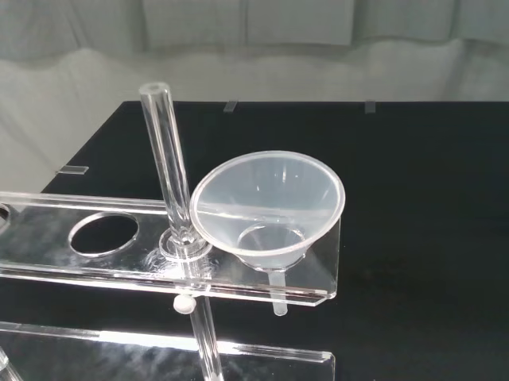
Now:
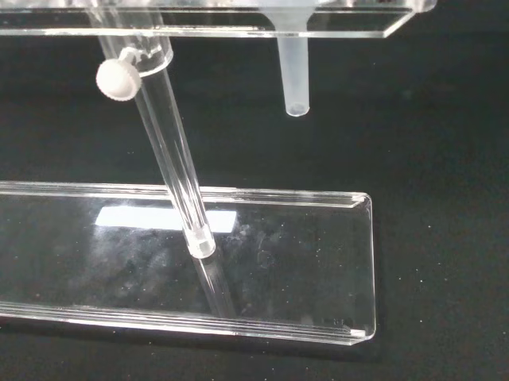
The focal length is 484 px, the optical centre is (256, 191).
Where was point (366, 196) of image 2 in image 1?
[331, 355]
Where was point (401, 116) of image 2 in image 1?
[360, 291]
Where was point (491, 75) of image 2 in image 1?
[425, 262]
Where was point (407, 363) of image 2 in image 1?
out of view
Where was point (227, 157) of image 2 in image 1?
[236, 317]
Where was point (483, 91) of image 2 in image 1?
[419, 275]
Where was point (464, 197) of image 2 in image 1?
[399, 358]
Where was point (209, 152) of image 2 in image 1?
[223, 312]
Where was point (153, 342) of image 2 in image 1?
out of view
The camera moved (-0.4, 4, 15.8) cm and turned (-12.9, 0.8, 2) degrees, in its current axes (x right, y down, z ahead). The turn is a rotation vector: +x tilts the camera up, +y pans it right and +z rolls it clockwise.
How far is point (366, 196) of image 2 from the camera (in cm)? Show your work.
Same point in image 1: (331, 355)
Lens distortion: small
Without the rotation = (331, 355) rotated by (12.9, -0.8, -2) degrees = (324, 238)
Parallax in x = 324 - 366 = -42 px
Pixels from centre = 324 - 256 = 68 px
Depth = (focal length * move right - pixels from centre * move ahead) / parallax = (484 * (-0.4) - 68 * 15.8) / (-42) = (-193.6 - 1074.4) / (-42) = -1268 / (-42) = 30.2 cm
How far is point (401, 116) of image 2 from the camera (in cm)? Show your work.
Same point in image 1: (360, 291)
Lens distortion: small
Without the rotation = (360, 291) rotated by (12.9, -0.8, -2) degrees = (352, 177)
Parallax in y = 177 - 116 = 61 px
Pixels from centre = 177 - 191 = -14 px
Depth = (focal length * move down - pixels from centre * move ahead) / parallax = (484 * 4 - (-14) * 15.8) / 61 = (1936 - (-221.2)) / 61 = 2157.2 / 61 = 35.4 cm
